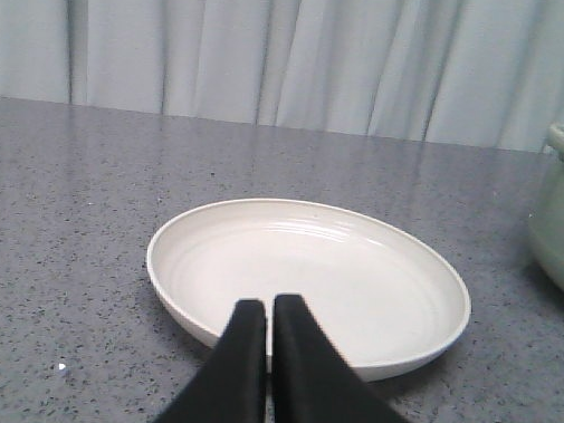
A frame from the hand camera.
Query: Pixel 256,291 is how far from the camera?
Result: 0.352 m
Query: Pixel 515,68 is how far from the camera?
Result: 0.764 m
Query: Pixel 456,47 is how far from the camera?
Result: 0.750 m
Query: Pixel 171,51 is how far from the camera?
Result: 0.733 m
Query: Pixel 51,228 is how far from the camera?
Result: 0.409 m
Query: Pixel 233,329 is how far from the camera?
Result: 0.100 m
